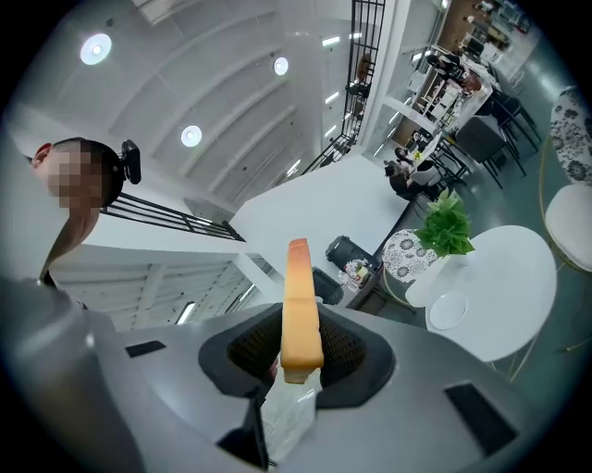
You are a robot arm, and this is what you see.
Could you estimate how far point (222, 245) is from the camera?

approx. 2.44 metres

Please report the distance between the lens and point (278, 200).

approx. 3.66 metres

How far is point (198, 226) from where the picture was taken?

approx. 2.59 metres

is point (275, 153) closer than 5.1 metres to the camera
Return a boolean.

false

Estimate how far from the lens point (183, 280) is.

approx. 2.04 metres

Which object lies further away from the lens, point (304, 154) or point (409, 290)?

point (304, 154)

